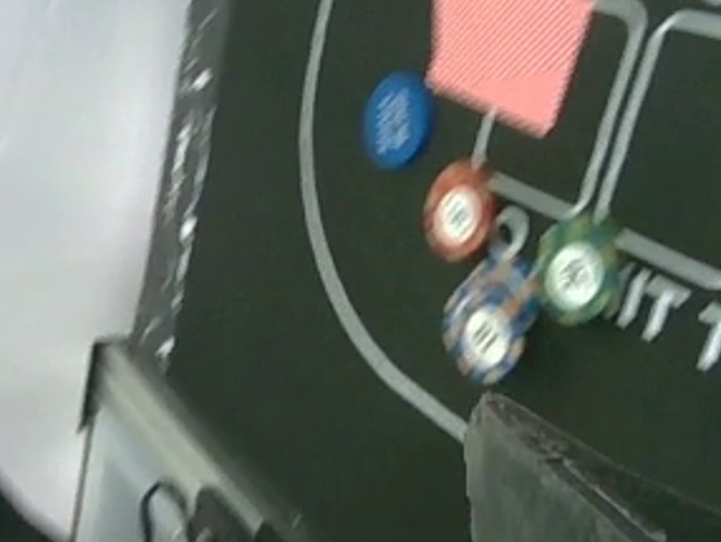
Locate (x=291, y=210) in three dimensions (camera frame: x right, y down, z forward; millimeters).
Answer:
(-46, -39, 638)

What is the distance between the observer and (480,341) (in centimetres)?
47.7

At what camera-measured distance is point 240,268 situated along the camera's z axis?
27.07 inches

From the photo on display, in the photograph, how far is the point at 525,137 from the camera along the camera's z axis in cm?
48.3

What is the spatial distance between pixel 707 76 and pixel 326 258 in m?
0.26

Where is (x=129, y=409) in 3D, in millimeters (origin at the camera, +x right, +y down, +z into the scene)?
(-201, 120, 841)

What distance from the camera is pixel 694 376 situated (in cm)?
41.7

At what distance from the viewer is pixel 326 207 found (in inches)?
23.94

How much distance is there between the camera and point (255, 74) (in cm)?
66.6

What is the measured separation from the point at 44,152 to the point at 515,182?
1.421 ft

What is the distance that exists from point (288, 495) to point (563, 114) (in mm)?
315

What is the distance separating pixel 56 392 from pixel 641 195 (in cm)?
60.5

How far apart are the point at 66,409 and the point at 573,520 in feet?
2.76

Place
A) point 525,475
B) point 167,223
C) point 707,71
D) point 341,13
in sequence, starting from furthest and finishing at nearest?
point 167,223 → point 341,13 → point 707,71 → point 525,475

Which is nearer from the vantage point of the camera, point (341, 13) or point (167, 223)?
point (341, 13)

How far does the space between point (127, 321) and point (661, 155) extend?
548mm

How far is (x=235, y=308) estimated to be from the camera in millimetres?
695

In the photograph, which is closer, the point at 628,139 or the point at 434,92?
the point at 628,139

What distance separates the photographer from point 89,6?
741mm

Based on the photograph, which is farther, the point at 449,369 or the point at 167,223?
the point at 167,223

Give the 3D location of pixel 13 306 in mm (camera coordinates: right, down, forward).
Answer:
(-295, 30, 811)

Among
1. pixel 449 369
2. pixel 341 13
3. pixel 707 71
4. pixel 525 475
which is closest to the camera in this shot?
pixel 525 475

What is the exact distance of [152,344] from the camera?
800mm
